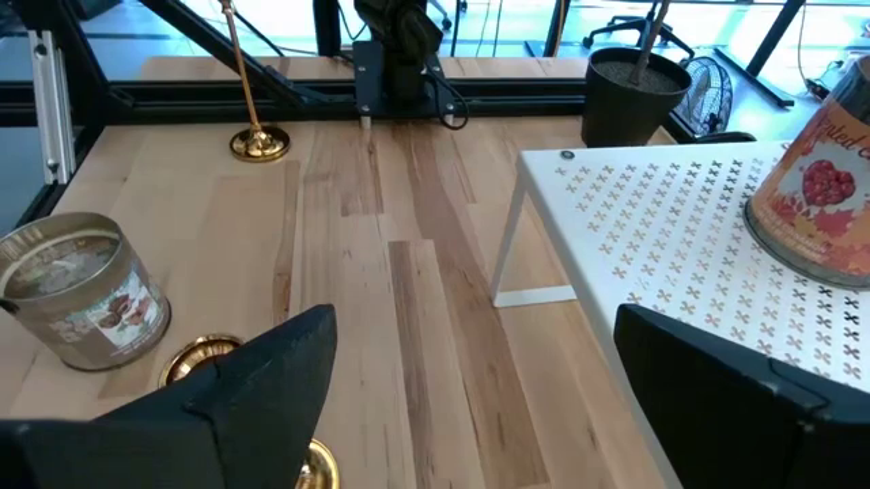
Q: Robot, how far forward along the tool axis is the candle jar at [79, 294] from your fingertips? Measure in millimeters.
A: 144 millimetres forward.
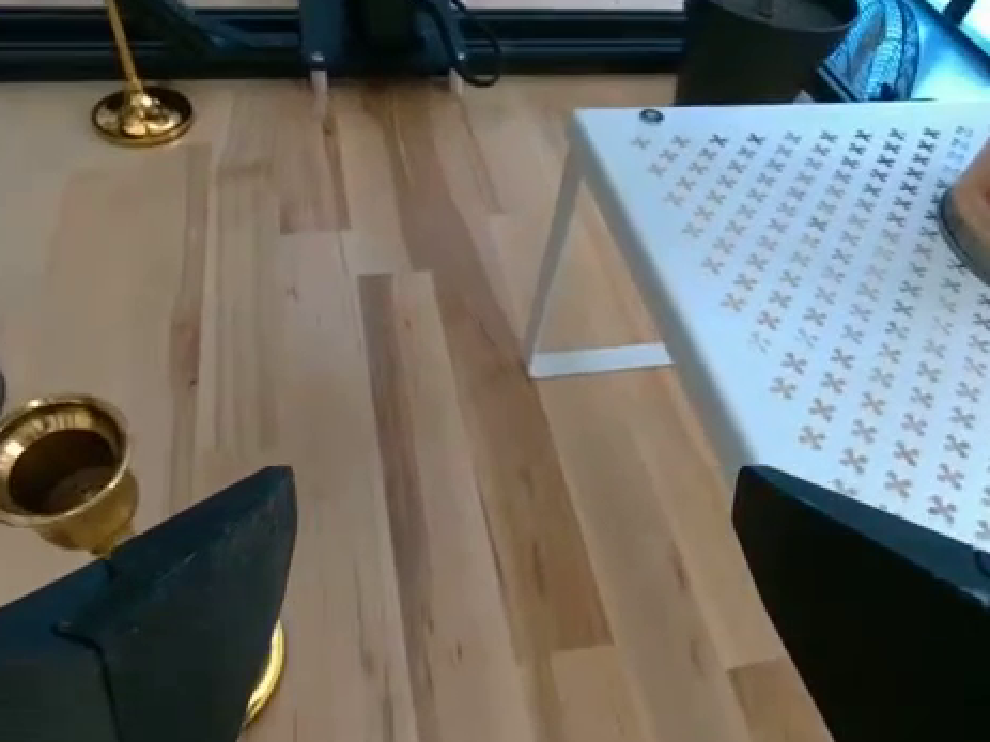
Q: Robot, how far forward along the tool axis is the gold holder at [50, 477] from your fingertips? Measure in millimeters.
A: 43 millimetres forward.
